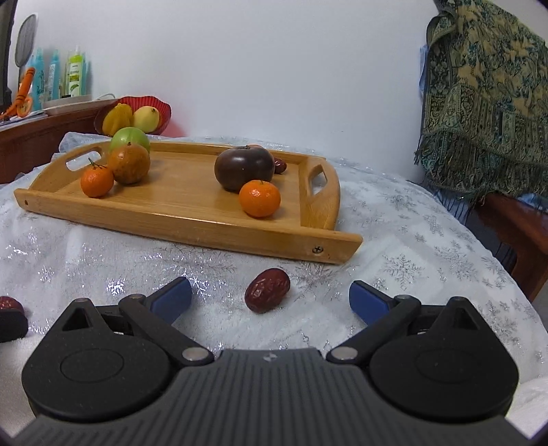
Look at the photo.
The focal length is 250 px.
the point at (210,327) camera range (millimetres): 136
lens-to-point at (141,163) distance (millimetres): 261
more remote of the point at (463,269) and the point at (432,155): point at (432,155)
